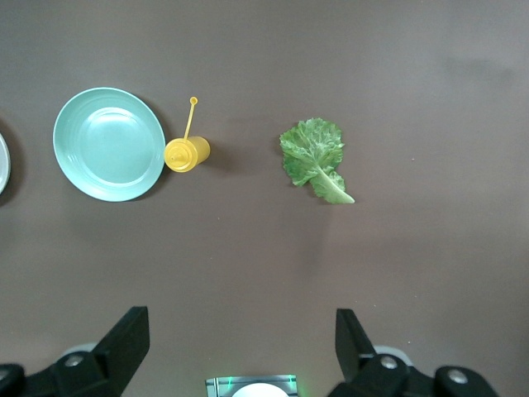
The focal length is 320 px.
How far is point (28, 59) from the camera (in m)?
0.554
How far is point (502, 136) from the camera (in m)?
0.583
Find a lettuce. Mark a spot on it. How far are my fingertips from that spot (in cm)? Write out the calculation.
Where the fingertips would meet: at (245, 316), depth ~ 16.4 cm
Lettuce: at (315, 157), depth ~ 57.1 cm
Ahead = object depth - fingertip depth = 57.1 - 16.4 = 40.7 cm
Right of the fingertips ~ 9.8 cm
Down from the fingertips ~ -13.5 cm
Total distance = sqrt(ahead**2 + right**2 + down**2) = sqrt(40.7**2 + 9.8**2 + (-13.5)**2) = 44.0 cm
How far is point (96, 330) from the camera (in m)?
0.668
